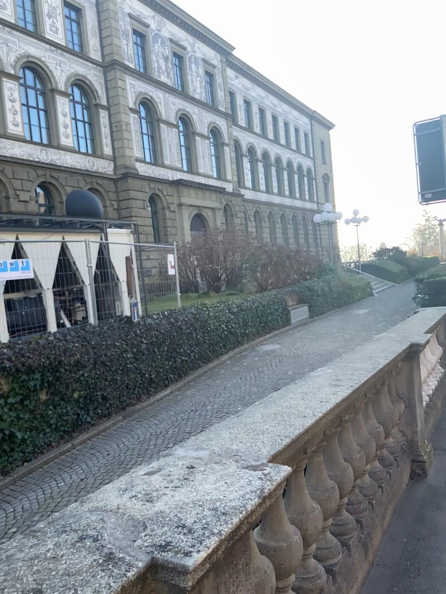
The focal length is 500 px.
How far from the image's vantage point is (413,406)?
3861 mm

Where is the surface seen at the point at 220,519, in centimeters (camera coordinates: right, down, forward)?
(0, 50, 108)

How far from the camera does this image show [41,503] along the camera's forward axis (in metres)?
1.23

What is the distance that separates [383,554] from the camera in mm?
2795

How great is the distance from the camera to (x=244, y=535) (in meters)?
1.31

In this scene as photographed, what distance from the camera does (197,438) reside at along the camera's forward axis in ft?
5.33

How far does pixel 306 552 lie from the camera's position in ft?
6.88

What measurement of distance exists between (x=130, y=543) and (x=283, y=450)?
0.86 metres

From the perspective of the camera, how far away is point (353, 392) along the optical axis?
2225 mm

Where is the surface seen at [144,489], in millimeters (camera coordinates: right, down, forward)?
(-194, 495, 1235)

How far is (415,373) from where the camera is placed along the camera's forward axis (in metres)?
3.91

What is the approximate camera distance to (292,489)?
80.5 inches

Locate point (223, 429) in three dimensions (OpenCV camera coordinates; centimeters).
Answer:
(0, 47, 168)

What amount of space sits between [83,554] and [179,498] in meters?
0.27
